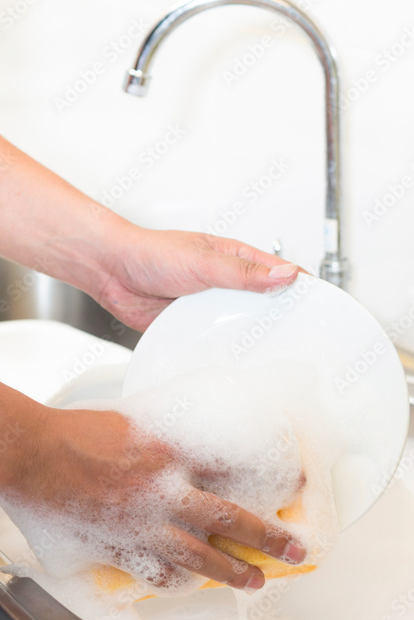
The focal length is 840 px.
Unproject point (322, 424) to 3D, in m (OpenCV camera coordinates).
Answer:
(0.09, 0.09, 0.66)

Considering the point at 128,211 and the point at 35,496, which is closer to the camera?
the point at 35,496

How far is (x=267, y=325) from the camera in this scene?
2.30ft

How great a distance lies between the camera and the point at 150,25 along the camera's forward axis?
126cm

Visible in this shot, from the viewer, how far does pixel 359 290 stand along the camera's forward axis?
1.02 meters

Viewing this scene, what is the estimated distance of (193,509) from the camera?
0.56 metres

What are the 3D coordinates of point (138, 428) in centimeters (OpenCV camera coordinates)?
(-5, 9, 60)

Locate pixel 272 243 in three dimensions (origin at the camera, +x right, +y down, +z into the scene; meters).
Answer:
(0.09, -0.09, 1.12)

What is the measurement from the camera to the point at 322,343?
68 centimetres

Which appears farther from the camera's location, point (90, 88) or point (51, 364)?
point (90, 88)

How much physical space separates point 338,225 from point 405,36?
0.21 m

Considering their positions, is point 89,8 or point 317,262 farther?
point 89,8

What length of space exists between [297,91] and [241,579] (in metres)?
0.66

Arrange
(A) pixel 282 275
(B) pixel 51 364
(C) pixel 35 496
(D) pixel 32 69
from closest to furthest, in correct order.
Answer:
(C) pixel 35 496 < (A) pixel 282 275 < (B) pixel 51 364 < (D) pixel 32 69

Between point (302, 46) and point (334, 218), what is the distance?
0.23m

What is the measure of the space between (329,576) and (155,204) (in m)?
0.75

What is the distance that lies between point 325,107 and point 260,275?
0.29 meters

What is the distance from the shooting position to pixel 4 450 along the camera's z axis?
1.79 feet

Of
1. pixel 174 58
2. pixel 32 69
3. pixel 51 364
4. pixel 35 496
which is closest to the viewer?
pixel 35 496

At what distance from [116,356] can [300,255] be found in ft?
0.92

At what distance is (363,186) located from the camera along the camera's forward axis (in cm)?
98

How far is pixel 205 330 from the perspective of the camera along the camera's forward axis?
0.72m

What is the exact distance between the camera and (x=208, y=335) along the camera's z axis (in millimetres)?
713
